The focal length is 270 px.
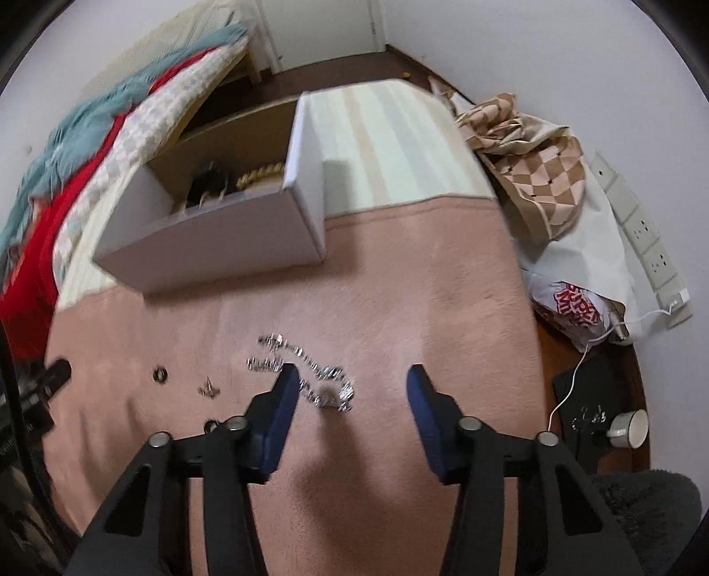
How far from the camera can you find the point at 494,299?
15.6cm

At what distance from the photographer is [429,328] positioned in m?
0.15

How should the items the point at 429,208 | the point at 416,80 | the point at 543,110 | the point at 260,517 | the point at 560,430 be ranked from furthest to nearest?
the point at 416,80 > the point at 543,110 > the point at 560,430 > the point at 429,208 > the point at 260,517

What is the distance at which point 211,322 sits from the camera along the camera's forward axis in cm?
17.7

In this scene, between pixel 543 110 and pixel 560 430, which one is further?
pixel 543 110

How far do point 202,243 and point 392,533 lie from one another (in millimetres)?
202

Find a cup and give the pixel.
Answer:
(629, 427)

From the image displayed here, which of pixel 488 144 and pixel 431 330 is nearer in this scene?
pixel 431 330

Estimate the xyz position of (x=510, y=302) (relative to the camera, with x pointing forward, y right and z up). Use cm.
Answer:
(15.4, 10.0, -0.1)

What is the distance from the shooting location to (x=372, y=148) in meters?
0.23

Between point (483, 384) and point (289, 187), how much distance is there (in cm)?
14.6

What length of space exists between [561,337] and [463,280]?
584 millimetres

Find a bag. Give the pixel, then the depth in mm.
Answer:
[571,305], 409 mm

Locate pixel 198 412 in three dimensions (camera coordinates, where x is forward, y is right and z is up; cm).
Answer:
(15.0, -10.3, -7.4)

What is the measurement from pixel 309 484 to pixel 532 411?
0.441 ft

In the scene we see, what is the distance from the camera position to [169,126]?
0.50 metres

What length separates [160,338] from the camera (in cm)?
17.8

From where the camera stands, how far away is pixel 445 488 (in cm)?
11.5

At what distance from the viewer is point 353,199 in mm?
204
